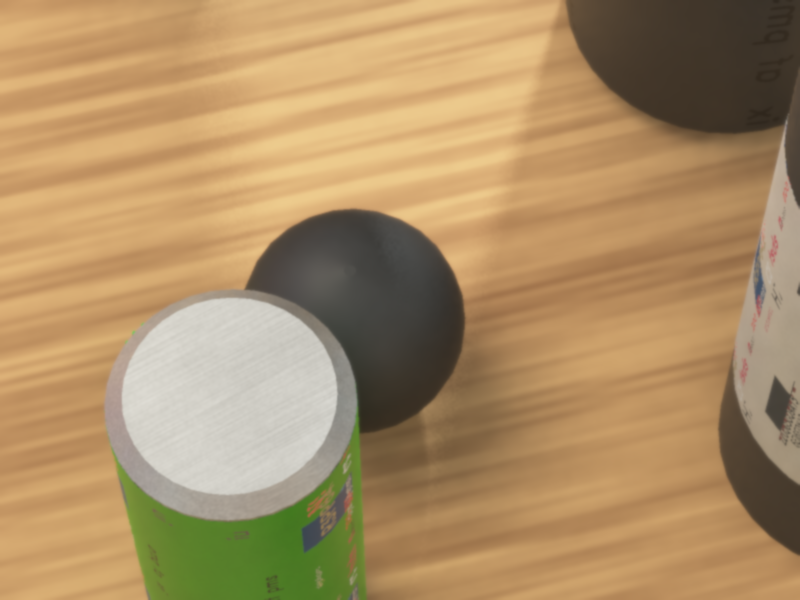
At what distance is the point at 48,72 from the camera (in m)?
0.791

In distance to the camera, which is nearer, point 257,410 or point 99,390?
point 257,410

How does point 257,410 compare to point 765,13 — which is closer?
point 257,410

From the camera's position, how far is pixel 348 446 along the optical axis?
60.2 cm

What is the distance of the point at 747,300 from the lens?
2.221ft

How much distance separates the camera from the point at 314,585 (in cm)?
64.4

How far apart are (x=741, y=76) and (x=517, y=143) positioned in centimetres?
6.7

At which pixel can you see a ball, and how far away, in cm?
(373, 304), 69.9 cm

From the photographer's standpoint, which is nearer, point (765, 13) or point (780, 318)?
point (780, 318)

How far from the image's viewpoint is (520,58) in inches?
31.19

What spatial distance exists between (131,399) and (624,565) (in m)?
0.175

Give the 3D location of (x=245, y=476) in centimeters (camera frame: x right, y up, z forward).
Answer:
(-3.2, -3.6, 59.4)

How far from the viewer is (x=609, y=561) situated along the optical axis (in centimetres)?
72.8

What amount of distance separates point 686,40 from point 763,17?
0.024 meters

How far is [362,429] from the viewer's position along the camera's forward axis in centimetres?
71.8

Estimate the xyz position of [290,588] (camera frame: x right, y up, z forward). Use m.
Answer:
(-0.024, -0.064, 0.637)

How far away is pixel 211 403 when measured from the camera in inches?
23.66

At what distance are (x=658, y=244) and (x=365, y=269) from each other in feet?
0.334
